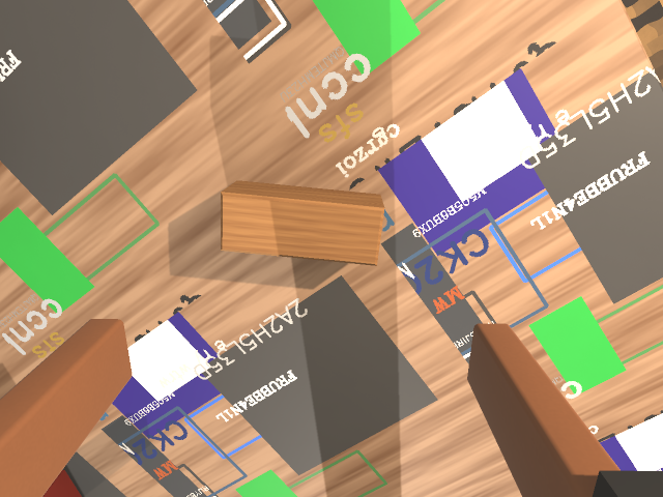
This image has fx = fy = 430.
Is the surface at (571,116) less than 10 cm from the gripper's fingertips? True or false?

False.

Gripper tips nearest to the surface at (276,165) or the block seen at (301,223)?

The block seen at (301,223).

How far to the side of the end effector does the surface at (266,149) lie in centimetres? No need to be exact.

Left 3 cm.

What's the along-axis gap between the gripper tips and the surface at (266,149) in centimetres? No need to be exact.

About 14 cm.

